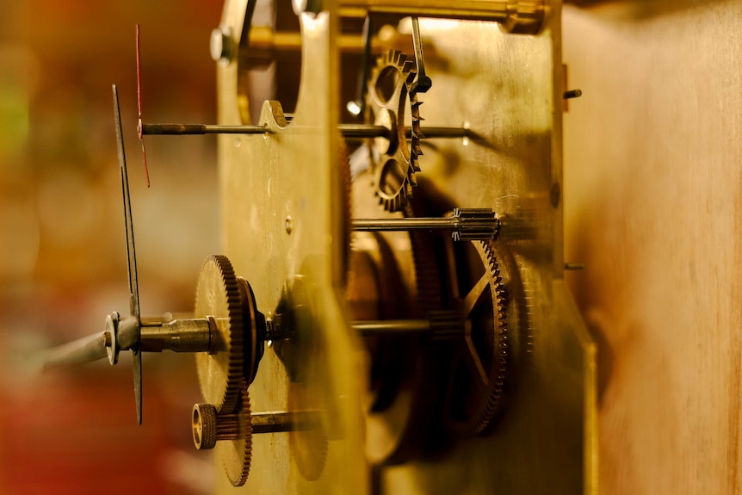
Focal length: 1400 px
the red second hand @ (x=140, y=105) camera depth ... 227 millimetres
the gear @ (x=479, y=346) camera depth ... 242 millimetres
the rod @ (x=261, y=129) camera depth ... 233 millimetres
the point at (x=664, y=270) camera depth ... 243 millimetres
the point at (x=737, y=397) camera depth ... 229 millimetres
the point at (x=602, y=158) camera depth ... 258 millimetres
the point at (x=315, y=295) camera range ... 210 millimetres
